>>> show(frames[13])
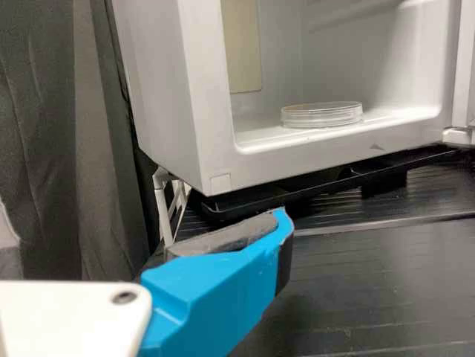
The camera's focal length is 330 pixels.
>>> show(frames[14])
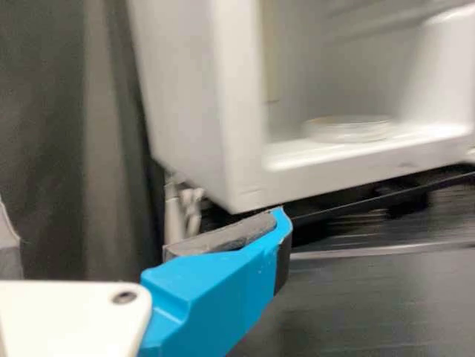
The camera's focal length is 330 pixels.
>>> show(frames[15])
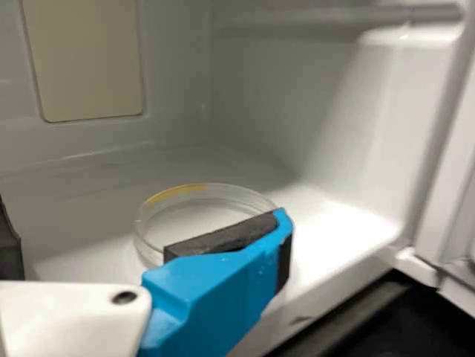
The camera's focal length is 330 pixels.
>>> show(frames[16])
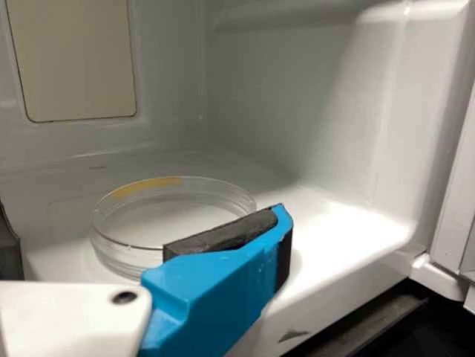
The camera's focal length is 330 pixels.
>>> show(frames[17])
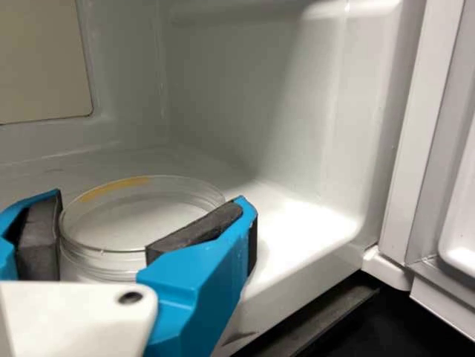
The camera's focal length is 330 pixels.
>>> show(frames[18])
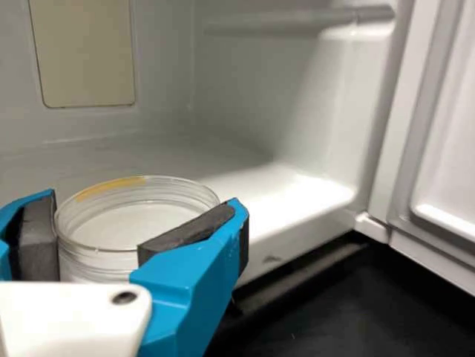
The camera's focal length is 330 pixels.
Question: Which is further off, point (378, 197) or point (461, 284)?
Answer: point (378, 197)

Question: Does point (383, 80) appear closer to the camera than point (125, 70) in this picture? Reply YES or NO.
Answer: YES.

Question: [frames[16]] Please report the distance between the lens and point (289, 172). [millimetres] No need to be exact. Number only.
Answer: 286

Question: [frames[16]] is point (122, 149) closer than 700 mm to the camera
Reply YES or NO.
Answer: YES.

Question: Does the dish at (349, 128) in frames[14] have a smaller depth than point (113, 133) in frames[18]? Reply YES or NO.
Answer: YES.

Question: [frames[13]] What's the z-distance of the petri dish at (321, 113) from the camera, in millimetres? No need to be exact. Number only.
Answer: 353

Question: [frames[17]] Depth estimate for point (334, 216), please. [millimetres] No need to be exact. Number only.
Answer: 217

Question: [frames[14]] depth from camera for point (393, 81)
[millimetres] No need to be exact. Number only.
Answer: 449

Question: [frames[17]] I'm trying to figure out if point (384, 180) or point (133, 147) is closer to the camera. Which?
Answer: point (384, 180)

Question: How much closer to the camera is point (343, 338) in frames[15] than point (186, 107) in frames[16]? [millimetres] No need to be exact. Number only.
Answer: 175

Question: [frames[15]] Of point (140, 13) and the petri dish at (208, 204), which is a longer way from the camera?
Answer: point (140, 13)

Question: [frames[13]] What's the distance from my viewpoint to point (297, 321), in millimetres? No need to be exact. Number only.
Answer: 177

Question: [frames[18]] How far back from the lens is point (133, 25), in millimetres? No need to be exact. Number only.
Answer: 384

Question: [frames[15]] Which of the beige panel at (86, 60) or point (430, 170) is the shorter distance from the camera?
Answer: point (430, 170)

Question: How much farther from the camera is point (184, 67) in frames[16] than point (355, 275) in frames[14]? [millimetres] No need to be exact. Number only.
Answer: 137

